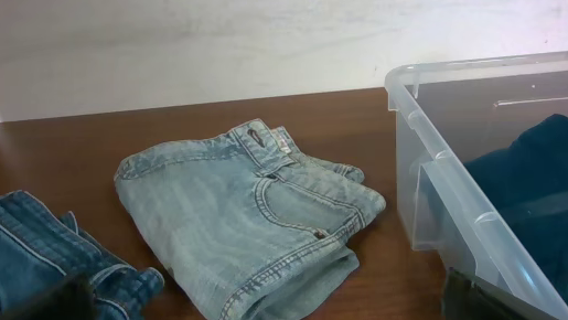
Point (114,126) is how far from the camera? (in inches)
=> 23 in
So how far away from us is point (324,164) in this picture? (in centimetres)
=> 41 cm
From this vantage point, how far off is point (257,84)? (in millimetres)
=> 610 mm
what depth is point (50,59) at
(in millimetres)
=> 582 mm
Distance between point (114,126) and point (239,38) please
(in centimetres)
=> 25 cm
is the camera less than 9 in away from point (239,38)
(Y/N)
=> N
